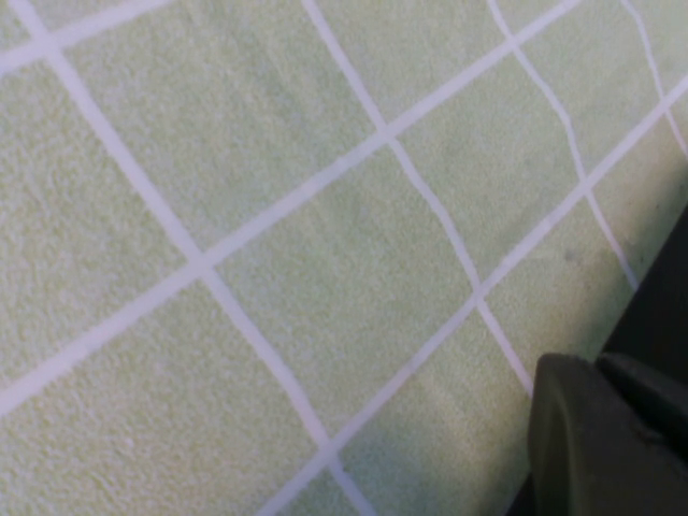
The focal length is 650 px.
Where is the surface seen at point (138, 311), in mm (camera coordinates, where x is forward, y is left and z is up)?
(98, 30, -7)

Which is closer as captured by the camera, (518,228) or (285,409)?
(285,409)

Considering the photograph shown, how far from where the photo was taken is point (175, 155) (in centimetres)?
10.5

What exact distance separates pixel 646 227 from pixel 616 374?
85 mm

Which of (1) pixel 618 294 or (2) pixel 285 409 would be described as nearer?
(2) pixel 285 409

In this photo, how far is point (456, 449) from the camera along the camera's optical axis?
128mm

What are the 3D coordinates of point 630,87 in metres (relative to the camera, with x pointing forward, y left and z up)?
(0.176, -0.078, 0.048)

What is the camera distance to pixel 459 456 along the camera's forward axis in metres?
0.13

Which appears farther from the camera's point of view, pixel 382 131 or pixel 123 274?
pixel 382 131

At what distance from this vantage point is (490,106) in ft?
0.48

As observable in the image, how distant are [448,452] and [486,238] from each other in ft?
0.15

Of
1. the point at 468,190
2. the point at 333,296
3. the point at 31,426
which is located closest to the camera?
the point at 31,426

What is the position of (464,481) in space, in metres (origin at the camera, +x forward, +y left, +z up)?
(0.129, -0.025, -0.042)

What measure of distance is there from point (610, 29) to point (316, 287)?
11.7 cm

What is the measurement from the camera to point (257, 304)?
0.355 ft

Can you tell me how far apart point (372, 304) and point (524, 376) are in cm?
4.3

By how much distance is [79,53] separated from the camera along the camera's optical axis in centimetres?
9.9

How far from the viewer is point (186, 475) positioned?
0.10 meters

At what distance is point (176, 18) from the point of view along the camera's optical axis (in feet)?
0.35

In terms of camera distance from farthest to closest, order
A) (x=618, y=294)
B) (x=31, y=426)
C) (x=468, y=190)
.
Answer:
(x=618, y=294), (x=468, y=190), (x=31, y=426)

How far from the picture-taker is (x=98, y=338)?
0.10 meters

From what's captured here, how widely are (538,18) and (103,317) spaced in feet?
0.41
